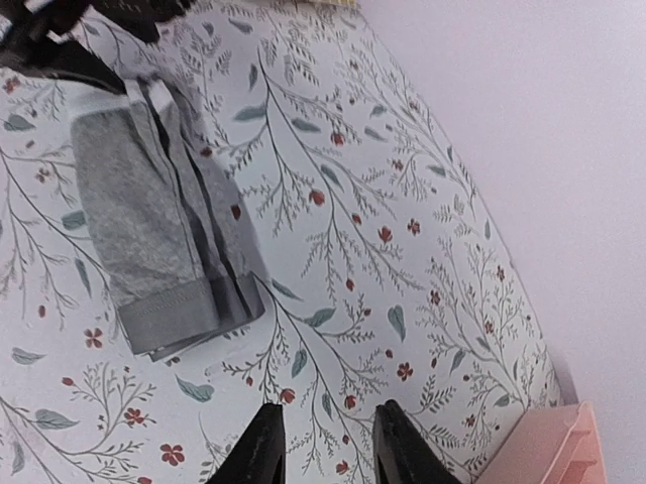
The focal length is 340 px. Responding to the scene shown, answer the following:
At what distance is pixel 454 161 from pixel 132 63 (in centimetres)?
38.3

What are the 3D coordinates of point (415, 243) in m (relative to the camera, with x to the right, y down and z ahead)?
(0.090, 0.004, 0.334)

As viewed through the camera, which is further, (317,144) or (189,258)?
(317,144)

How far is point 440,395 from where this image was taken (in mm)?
291

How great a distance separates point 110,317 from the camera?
0.20 meters

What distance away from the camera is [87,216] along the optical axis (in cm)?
18.5

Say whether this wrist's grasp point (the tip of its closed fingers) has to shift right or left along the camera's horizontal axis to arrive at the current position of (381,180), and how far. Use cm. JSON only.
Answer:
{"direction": "right", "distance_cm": 5.5}

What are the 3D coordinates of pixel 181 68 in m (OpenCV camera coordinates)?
(-0.135, -0.161, 0.277)

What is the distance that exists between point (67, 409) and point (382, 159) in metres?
0.35

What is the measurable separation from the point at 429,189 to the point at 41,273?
37.3 cm

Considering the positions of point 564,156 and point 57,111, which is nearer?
point 57,111

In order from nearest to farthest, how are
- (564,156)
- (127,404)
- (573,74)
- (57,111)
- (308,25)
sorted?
(127,404)
(57,111)
(573,74)
(564,156)
(308,25)

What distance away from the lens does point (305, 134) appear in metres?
0.32

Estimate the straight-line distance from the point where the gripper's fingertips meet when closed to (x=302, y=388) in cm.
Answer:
15.8

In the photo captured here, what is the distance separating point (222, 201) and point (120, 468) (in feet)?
0.69

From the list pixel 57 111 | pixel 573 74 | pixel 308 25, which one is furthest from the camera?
pixel 308 25

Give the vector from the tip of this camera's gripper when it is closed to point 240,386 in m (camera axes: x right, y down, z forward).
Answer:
(-0.060, 0.051, 0.127)

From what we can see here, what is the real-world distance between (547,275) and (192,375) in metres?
0.41

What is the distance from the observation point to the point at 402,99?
0.41 meters

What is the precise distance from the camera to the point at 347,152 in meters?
0.33

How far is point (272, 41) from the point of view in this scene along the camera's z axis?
33.9 cm

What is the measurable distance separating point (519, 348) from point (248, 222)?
34.9 cm

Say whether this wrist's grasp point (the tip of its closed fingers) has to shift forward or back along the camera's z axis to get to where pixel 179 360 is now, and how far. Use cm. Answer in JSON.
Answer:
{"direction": "forward", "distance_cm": 11.4}

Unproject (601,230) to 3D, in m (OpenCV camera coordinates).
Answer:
(0.309, -0.010, 0.299)

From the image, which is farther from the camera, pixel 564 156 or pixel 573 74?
pixel 564 156

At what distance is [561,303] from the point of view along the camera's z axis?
0.36 meters

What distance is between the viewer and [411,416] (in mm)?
271
